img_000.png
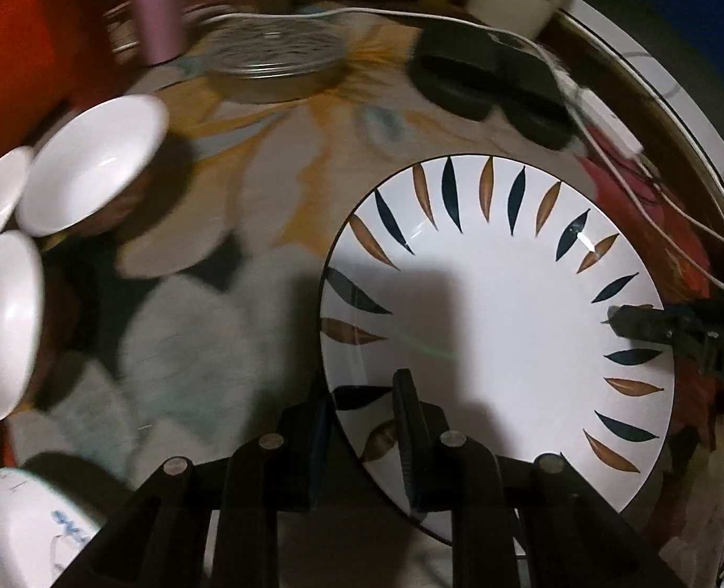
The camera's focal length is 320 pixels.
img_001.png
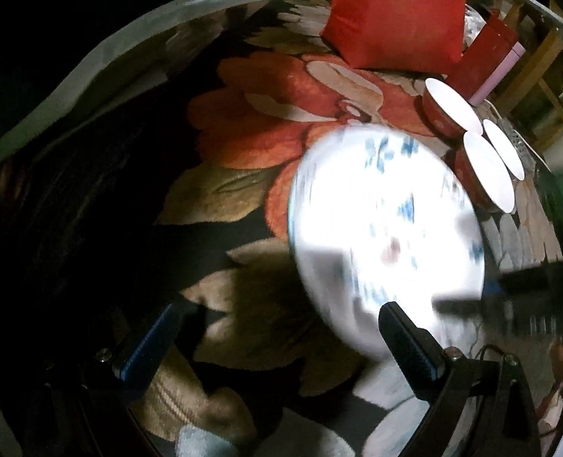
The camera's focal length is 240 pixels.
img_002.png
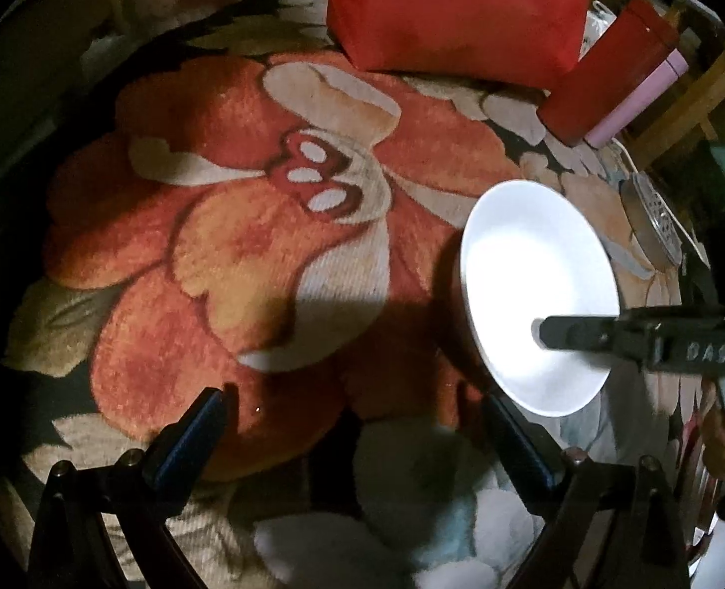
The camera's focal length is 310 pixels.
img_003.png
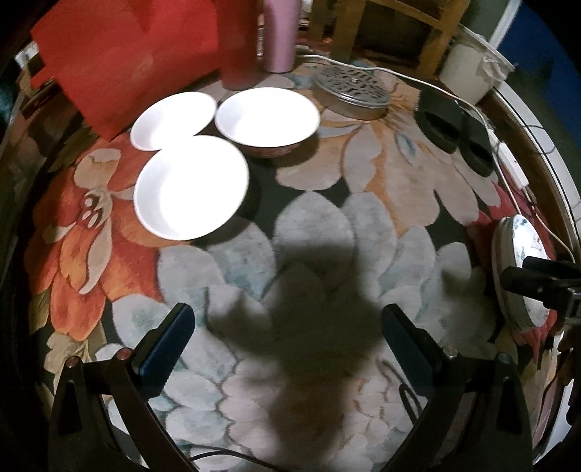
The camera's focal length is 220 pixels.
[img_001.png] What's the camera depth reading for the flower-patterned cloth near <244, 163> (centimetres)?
Depth: 19.5 centimeters.
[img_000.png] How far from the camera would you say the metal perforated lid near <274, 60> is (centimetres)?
20.1 centimeters from the camera.
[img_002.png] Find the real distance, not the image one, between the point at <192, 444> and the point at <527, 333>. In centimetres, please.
Around 16.7 centimeters.
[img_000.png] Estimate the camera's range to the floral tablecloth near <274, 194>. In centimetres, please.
I'd say 19.7 centimeters.
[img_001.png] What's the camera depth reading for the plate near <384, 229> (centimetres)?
Its depth is about 17.9 centimeters.
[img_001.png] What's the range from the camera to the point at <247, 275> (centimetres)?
16.3 centimeters or so.
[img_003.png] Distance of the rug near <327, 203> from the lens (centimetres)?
Somewhere near 23.9 centimeters.
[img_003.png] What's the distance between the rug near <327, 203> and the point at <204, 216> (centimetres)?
Roughly 12.9 centimeters in a straight line.
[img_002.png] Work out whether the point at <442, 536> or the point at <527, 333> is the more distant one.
The more distant is the point at <527, 333>.
